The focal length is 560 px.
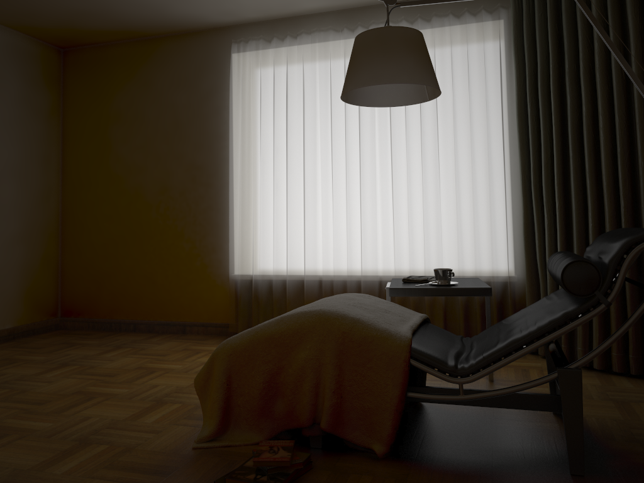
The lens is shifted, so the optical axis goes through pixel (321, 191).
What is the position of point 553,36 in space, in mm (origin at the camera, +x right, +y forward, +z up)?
(1390, 3342, 935)

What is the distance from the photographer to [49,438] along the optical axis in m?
2.25

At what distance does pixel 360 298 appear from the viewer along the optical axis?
8.19 ft

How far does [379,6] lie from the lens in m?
4.12

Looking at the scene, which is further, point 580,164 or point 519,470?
point 580,164

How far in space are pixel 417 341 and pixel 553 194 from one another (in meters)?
1.70

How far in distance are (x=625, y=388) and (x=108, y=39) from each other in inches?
177

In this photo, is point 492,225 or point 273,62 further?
point 273,62

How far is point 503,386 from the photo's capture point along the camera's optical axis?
9.28 ft

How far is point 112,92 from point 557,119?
3.57 meters

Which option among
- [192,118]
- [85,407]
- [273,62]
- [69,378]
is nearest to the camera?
[85,407]

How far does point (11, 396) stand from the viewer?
2.83 metres

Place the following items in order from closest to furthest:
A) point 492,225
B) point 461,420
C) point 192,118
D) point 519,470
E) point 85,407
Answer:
point 519,470 → point 461,420 → point 85,407 → point 492,225 → point 192,118

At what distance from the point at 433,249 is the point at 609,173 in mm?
1225

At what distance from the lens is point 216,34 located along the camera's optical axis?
4522 mm

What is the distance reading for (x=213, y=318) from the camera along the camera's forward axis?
14.4ft

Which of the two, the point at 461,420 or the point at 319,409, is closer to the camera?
the point at 319,409

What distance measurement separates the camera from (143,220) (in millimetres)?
4628

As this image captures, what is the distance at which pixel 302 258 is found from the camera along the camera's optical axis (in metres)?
4.13

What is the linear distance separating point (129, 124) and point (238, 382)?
10.3 feet

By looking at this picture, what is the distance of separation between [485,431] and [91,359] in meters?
2.58

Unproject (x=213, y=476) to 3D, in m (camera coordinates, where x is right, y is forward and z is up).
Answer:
(-0.36, 1.86, -0.96)

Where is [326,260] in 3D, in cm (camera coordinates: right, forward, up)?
(3, 404, -50)
